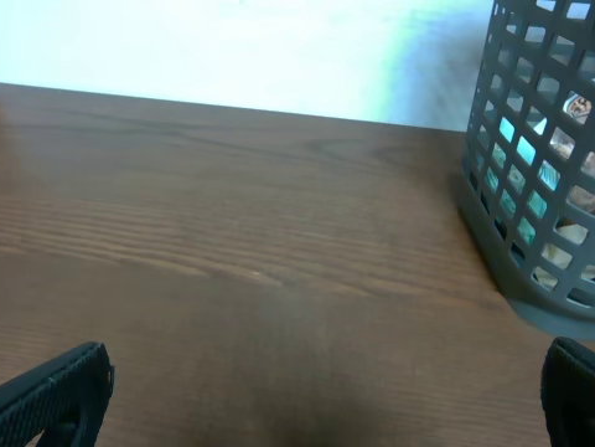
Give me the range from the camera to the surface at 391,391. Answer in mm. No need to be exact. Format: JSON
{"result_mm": 259}
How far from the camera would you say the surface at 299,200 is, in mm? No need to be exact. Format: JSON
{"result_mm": 425}
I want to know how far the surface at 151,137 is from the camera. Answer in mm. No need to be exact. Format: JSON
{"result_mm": 516}
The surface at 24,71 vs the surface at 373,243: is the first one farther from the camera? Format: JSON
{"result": true}
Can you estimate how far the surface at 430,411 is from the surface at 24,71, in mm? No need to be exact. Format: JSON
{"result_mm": 715}
